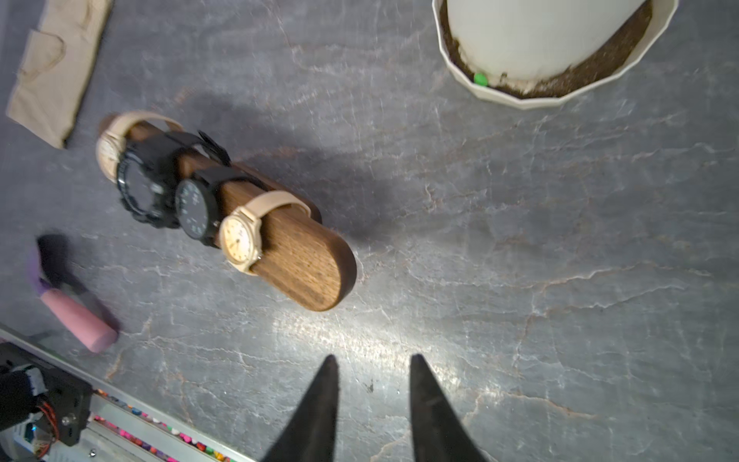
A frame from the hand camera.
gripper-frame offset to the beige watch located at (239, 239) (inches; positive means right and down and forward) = [-3.3, -0.3, 3.1]
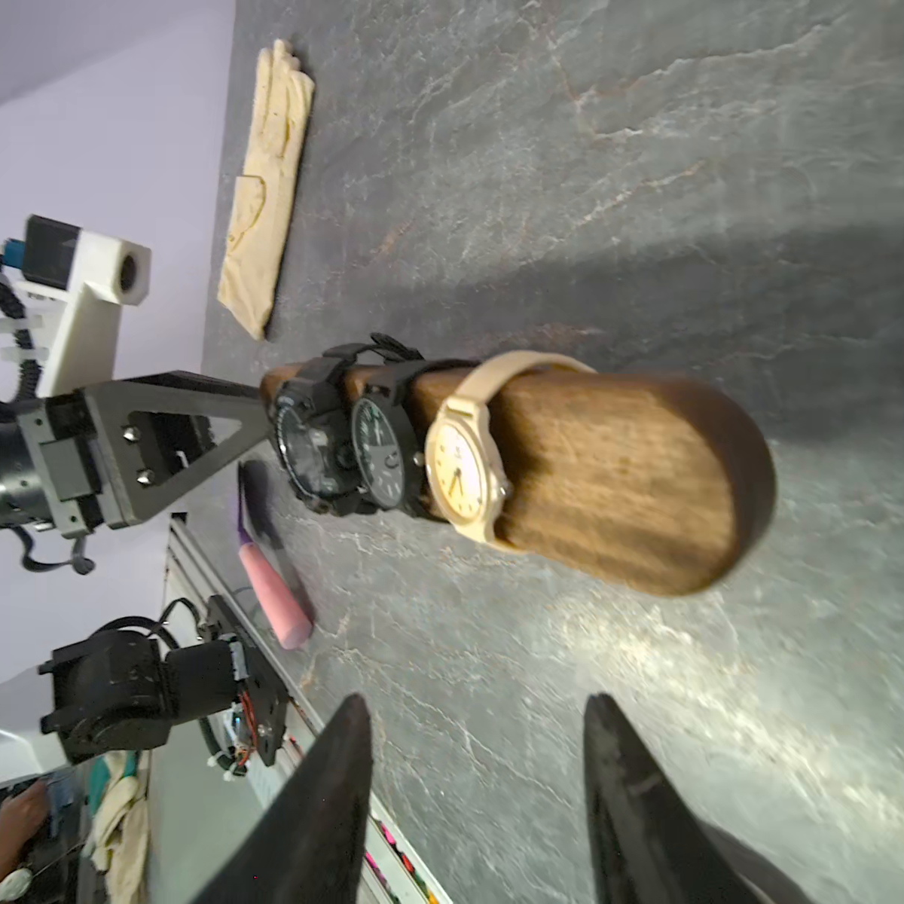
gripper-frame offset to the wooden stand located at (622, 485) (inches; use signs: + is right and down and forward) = [1.4, -1.0, 1.6]
